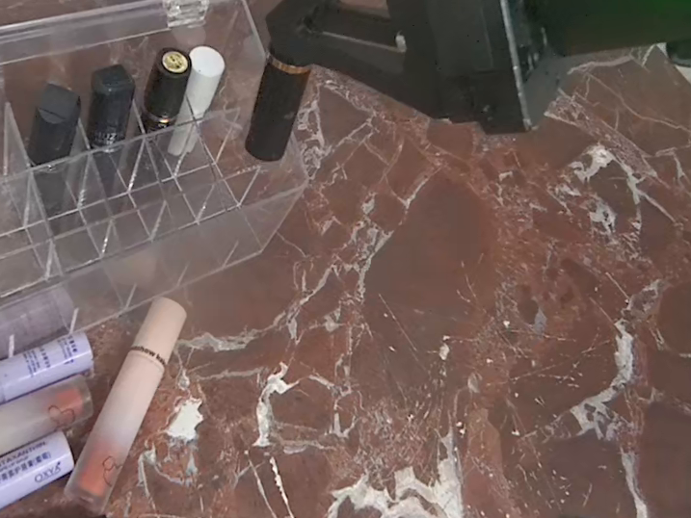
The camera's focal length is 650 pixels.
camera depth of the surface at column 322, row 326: 0.365 meters
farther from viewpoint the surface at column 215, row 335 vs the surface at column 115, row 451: the surface at column 215, row 335
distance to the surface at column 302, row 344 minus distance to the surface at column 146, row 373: 0.063 meters
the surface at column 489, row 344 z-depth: 0.412 meters
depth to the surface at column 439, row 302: 0.409 meters
